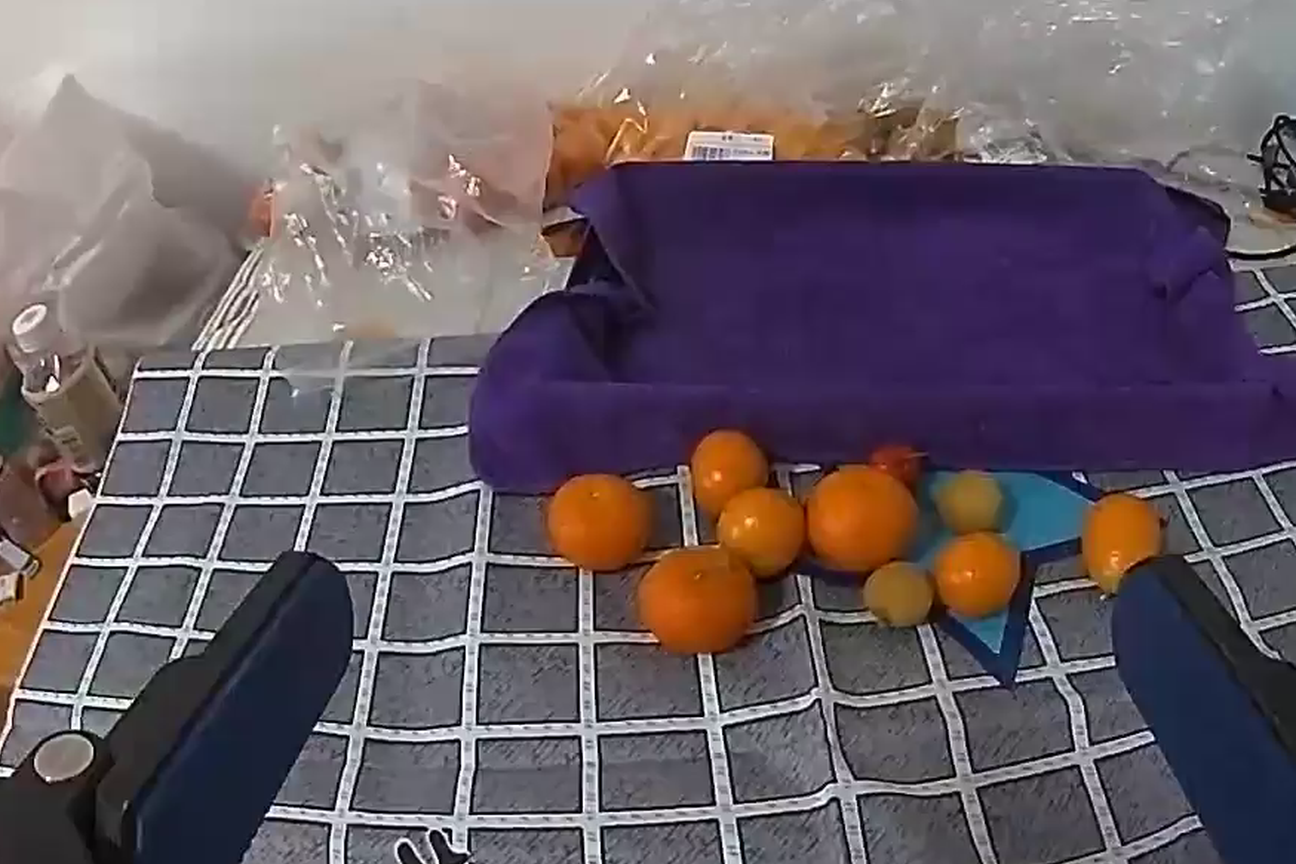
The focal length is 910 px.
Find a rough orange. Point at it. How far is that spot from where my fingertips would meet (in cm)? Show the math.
Where the fingertips would meet: at (738, 535), depth: about 13.1 cm
Rough orange: at (696, 599), depth: about 30.2 cm
Ahead = object depth - fingertip depth = 30.2 - 13.1 = 17.1 cm
Right of the fingertips: about -1.5 cm
Down from the fingertips: about 6.9 cm
Total distance = sqrt(ahead^2 + right^2 + down^2) = sqrt(17.1^2 + (-1.5)^2 + 6.9^2) = 18.5 cm
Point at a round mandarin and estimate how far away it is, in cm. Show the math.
Pixel: (598, 517)
Edge pixels: (546, 523), (651, 523)
Span in pixels = 651 - 546 = 105 px
Actual span: about 4.0 cm
Depth = focal length * actual span / span in pixels = 910 * 4.0 / 105 = 34.7 cm
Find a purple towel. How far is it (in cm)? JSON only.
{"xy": [985, 317], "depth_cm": 45.8}
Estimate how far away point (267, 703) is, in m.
0.082
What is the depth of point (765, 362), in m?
0.435
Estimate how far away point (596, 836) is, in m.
0.246
